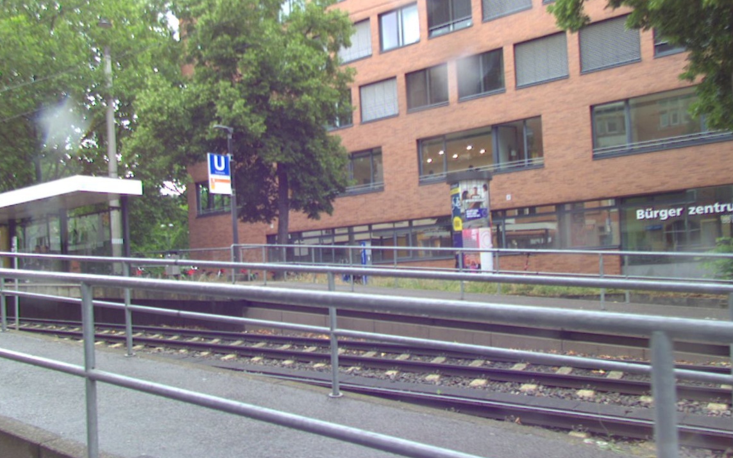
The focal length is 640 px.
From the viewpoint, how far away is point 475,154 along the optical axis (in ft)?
119

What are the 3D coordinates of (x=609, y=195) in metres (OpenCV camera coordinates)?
(9.65, -1.28, 26.86)

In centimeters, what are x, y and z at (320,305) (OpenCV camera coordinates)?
(-97, 154, 1324)

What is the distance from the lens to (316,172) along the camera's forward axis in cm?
2400

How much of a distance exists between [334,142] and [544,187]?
361 inches

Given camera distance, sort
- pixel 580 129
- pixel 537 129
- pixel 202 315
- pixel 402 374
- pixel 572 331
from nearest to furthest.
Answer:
pixel 402 374
pixel 572 331
pixel 202 315
pixel 580 129
pixel 537 129

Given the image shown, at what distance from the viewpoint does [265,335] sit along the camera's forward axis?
549 inches

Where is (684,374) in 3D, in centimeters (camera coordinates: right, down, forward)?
(413, 187, 874)

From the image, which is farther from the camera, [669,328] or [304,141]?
[304,141]

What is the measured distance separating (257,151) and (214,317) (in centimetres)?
969

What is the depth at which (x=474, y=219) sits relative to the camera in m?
22.9

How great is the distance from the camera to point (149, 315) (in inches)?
658

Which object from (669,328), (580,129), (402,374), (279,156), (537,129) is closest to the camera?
(402,374)

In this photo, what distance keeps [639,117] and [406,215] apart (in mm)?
10846

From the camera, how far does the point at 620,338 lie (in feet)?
33.7

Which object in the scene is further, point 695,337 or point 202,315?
point 202,315

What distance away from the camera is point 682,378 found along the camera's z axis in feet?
28.0

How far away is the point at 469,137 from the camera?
32.2 metres

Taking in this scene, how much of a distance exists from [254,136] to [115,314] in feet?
23.2

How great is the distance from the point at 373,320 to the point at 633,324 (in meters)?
4.70

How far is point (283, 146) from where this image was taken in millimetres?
22387

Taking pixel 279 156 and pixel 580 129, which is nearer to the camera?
pixel 279 156

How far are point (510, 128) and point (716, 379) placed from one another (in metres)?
23.5
